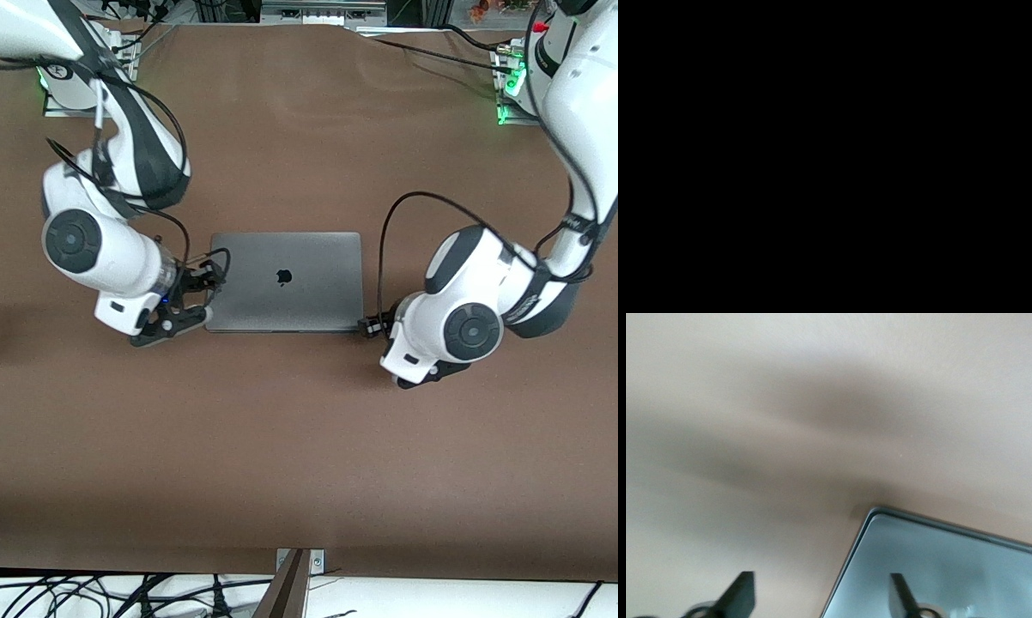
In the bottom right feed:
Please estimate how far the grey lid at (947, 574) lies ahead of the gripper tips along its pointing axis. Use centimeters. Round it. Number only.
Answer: 12
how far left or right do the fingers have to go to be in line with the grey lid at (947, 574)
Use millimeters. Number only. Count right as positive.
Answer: 127
